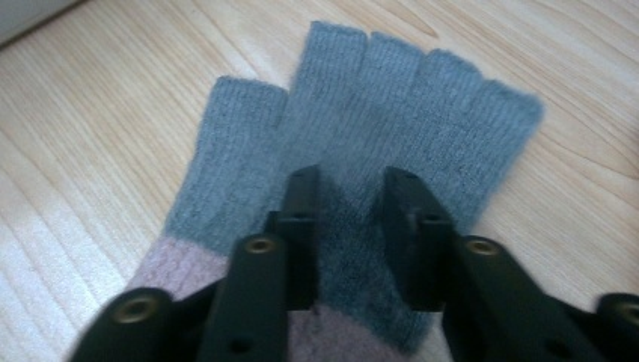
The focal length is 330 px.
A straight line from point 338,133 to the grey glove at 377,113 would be 0.015 meters long.
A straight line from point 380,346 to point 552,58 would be 0.145 meters long.
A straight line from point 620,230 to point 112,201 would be 0.182 meters long.
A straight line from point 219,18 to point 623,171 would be 0.177 meters long.
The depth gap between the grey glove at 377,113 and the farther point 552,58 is 0.040 meters.
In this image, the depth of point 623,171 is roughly 0.126 meters.
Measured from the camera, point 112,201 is 0.115 meters away.
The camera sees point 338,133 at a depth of 0.102 meters.
